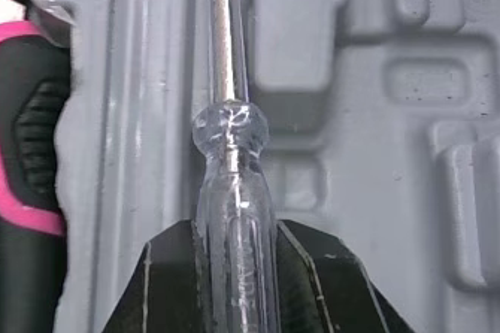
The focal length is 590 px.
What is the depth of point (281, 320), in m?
0.091
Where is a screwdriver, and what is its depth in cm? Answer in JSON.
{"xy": [232, 133], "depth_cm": 11.1}
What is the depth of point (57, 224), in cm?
11.5
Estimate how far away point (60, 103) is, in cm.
12.1
